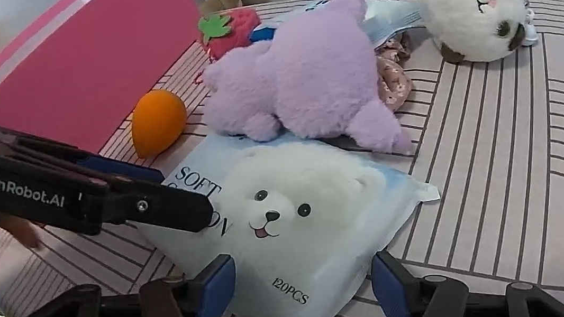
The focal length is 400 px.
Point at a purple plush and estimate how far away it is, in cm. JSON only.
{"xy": [310, 81], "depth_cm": 19.1}
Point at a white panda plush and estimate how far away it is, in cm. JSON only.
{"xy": [471, 2], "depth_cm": 18.4}
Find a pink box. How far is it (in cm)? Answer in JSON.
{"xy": [72, 76], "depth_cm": 27.1}
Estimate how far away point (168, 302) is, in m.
0.092
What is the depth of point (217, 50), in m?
0.306
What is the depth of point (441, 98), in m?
0.212
